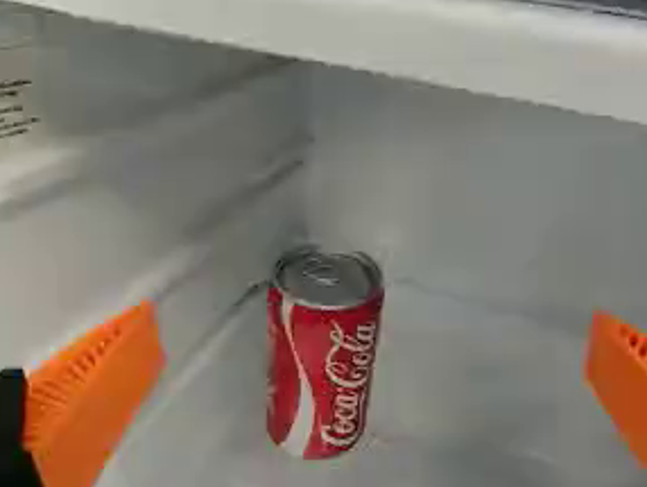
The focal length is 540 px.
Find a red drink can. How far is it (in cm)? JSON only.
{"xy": [324, 383], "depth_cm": 26.8}
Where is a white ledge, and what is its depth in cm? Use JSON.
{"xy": [539, 55], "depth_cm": 10.6}
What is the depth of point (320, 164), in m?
0.443
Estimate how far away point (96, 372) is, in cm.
14.2
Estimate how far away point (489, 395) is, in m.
0.468
